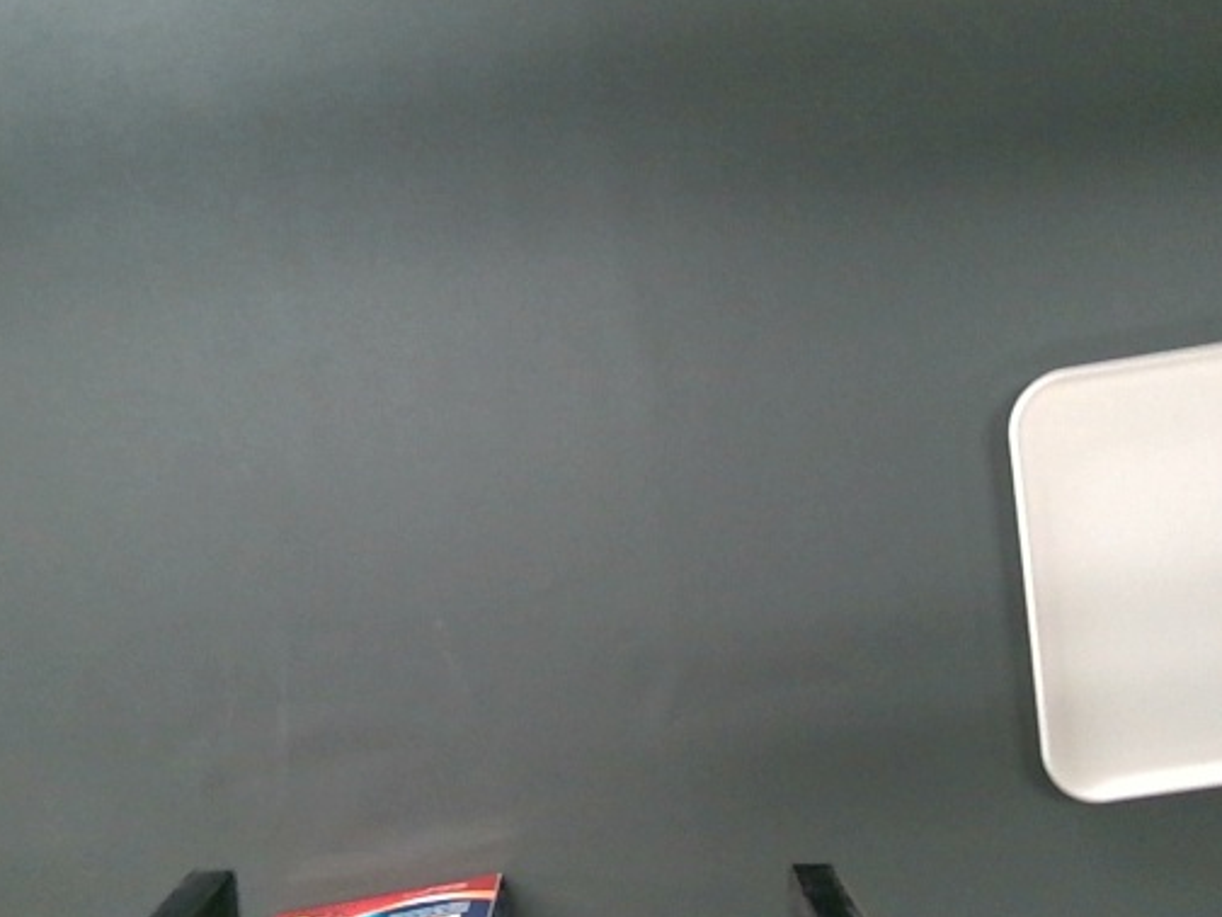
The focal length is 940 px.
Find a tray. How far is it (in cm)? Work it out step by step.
Pixel: (1189, 581)
Endpoints: (1172, 352), (1217, 784)
Size in the image = sqrt((1217 - 1172)^2 + (784 - 352)^2) = 434 px
Physical size: about 24.0 cm
Distance = focal length * physical size / size in the image = 940 * 24.0 / 434 = 52.0 cm
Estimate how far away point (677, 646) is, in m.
0.515
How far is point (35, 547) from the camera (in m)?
0.517
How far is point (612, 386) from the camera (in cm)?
49.7
